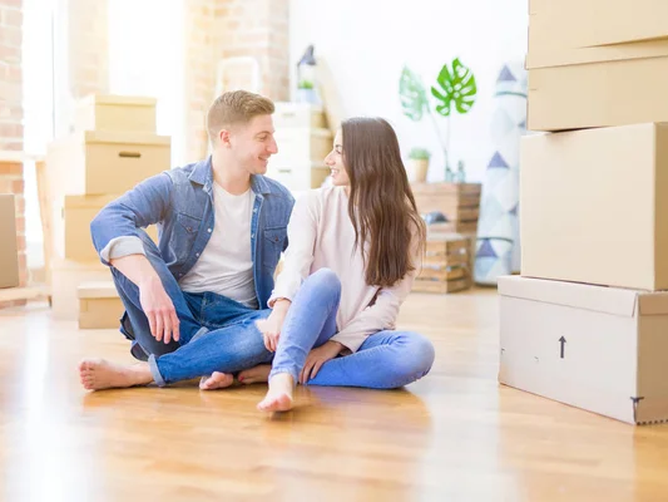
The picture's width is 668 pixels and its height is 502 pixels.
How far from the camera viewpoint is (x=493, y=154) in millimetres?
5015

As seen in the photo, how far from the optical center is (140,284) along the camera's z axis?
82.2 inches

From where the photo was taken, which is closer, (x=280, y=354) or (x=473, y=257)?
(x=280, y=354)

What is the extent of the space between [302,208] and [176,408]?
0.56 metres

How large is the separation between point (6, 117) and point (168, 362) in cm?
234

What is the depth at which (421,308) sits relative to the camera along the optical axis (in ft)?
13.6

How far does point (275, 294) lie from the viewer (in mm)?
2163

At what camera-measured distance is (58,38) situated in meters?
4.81

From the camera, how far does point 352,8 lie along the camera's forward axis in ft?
18.6

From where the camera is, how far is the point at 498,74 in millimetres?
5164

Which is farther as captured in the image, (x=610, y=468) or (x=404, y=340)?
(x=404, y=340)

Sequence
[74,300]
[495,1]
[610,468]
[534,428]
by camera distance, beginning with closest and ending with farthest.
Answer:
1. [610,468]
2. [534,428]
3. [74,300]
4. [495,1]

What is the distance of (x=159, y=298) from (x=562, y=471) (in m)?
0.94

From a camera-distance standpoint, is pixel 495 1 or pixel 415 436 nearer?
pixel 415 436

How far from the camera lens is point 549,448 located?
1735mm

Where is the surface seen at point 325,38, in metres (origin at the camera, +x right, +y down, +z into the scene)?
(-0.05, -1.30, 5.80)

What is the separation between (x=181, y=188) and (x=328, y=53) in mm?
3591

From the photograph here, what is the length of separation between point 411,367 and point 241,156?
69 centimetres

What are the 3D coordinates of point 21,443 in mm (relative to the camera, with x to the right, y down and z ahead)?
(-582, 359, 1768)

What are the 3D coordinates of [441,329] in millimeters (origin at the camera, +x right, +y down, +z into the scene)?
(387, 281, 3419)

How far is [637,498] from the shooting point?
144 centimetres

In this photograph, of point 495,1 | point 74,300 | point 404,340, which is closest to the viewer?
point 404,340

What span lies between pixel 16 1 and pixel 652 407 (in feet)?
11.0
